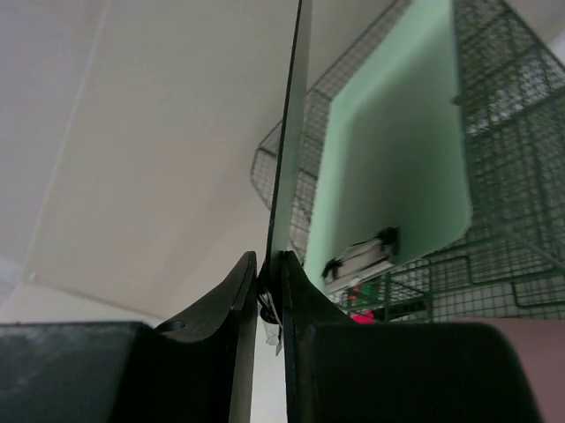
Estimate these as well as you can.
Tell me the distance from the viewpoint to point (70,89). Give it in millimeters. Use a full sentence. From the viewpoint of this photo, point (70,89) is 574 millimeters away.
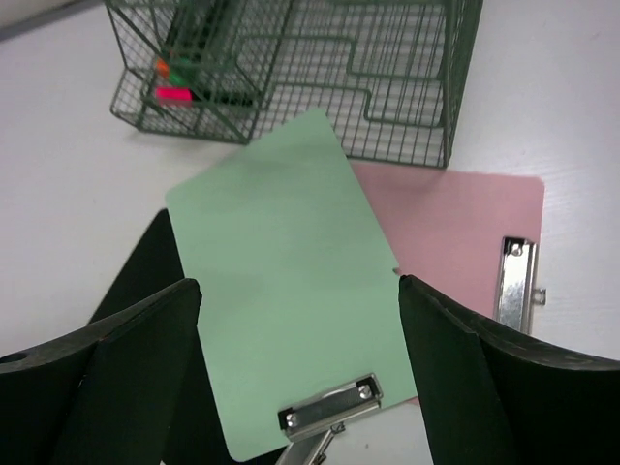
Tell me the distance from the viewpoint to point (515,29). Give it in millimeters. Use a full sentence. From the viewpoint of this photo, point (515,29) is 389 millimeters away.
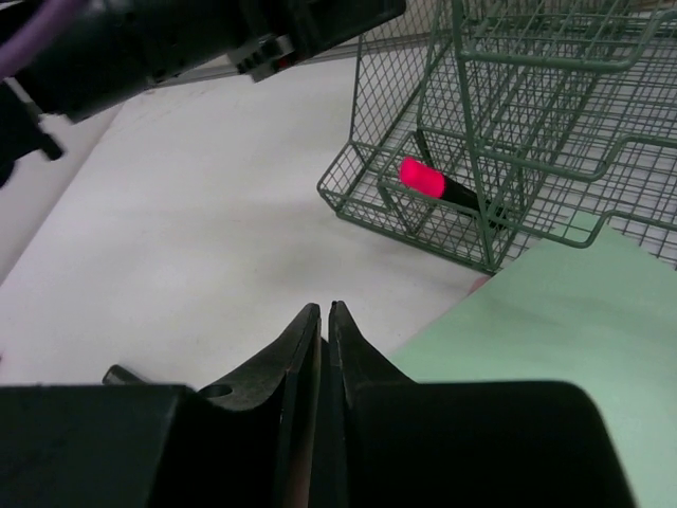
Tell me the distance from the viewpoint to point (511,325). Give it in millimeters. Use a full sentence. From the viewpoint of this photo, point (511,325) is 313 millimeters away.
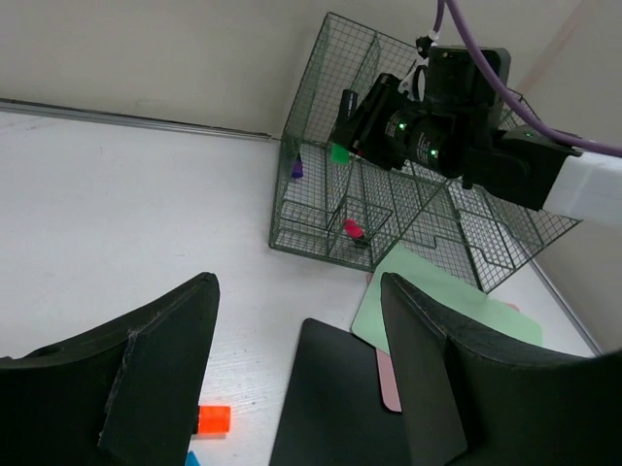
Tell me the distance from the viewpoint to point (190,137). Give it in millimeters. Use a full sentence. From the viewpoint of this photo, point (190,137) is 676 millimeters away.
